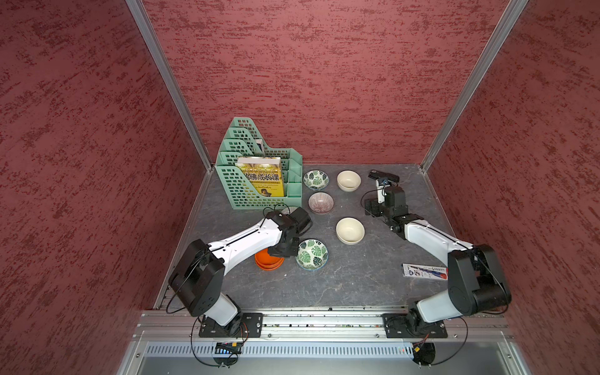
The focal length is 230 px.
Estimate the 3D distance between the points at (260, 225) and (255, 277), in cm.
38.9
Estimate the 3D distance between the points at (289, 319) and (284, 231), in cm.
38.7
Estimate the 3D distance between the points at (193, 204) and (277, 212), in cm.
68.3
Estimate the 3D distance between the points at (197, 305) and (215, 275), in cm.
7.0
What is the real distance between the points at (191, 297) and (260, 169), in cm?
52.2
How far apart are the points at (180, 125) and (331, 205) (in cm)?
75.8
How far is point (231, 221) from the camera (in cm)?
102.8
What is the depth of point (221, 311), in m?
0.58
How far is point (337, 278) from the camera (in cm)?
85.9
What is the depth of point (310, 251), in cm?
90.7
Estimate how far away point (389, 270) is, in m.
0.88
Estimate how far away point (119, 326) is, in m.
0.68
